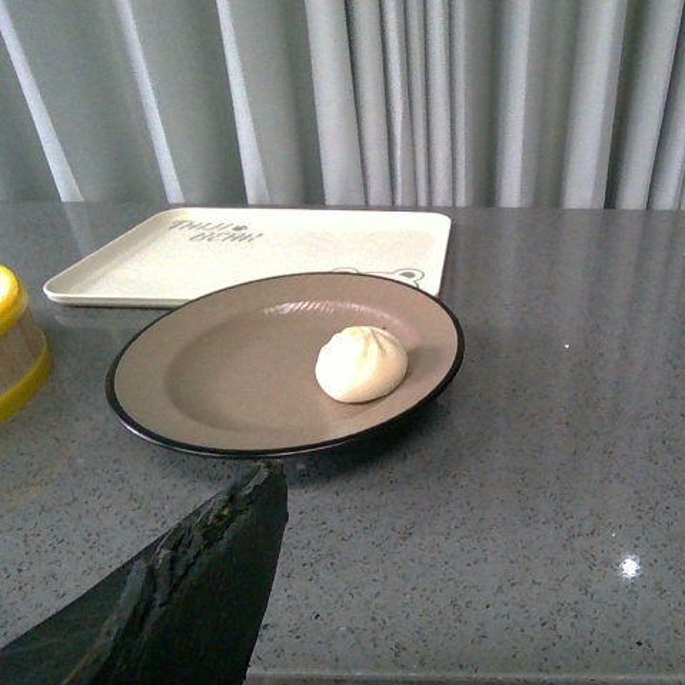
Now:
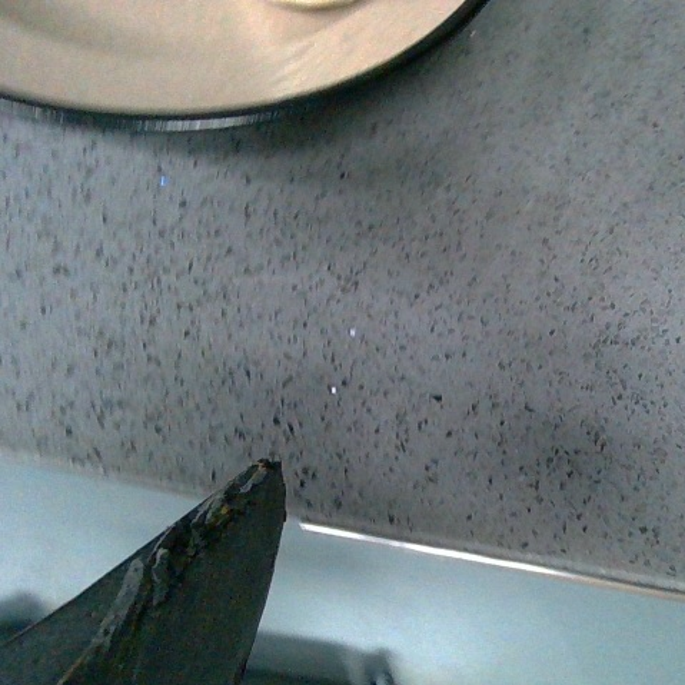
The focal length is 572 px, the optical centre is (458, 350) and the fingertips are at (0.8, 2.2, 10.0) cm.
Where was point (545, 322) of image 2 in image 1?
[532, 533]
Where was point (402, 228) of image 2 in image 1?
[432, 501]
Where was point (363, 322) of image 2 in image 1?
[419, 553]
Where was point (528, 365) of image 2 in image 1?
[528, 559]
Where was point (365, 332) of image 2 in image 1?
[421, 559]
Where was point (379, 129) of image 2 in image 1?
[408, 455]
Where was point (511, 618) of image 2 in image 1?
out of view
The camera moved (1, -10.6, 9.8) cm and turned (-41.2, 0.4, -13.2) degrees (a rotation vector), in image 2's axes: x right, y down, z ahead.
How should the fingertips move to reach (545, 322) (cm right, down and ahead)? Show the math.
In image 1: (532, 533)
Lens distortion: small
Corrected for the turn = (532, 533) rotated by (41.2, -0.4, 13.2) degrees = (535, 119)
Shift in y = 119 - 322 = -203 px
Pixels from centre = 119 - 350 = -231 px
Depth = (focal length · move down - pixels from centre · move ahead) / shift = (572 · (-10.6) - (-231) · 9.8) / (-203) = (-6063.2 - (-2263.8)) / (-203) = -3799.4 / (-203) = 18.7 cm
Right of the camera = (x - centre x) · depth / focal length = (545 - 458) · 18.7 / 572 = 2.8 cm
Down from the camera = (y - centre y) · depth / focal length = (322 - 350) · 18.7 / 572 = -0.9 cm
Offset = (right, down, depth) - fingertips = (2.8, -0.9, 18.7) - (0.8, 2.2, 10.0) = (2.0, -3.1, 8.7) cm
Would closing now pinch that exact spot? no
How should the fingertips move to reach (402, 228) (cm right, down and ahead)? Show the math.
In image 1: (432, 501)
Lens distortion: small
Corrected for the turn = (432, 501) rotated by (41.2, -0.4, 13.2) degrees = (441, 58)
Shift in y = 58 - 228 = -170 px
Pixels from centre = 58 - 350 = -292 px
Depth = (focal length · move down - pixels from centre · move ahead) / shift = (572 · (-10.6) - (-292) · 9.8) / (-170) = (-6063.2 - (-2861.6)) / (-170) = -3201.6 / (-170) = 18.8 cm
Right of the camera = (x - centre x) · depth / focal length = (402 - 458) · 18.8 / 572 = -1.8 cm
Down from the camera = (y - centre y) · depth / focal length = (228 - 350) · 18.8 / 572 = -4.0 cm
Offset = (right, down, depth) - fingertips = (-1.8, -4.0, 18.8) - (0.8, 2.2, 10.0) = (-2.6, -6.2, 8.8) cm
Would closing now pinch that exact spot? no
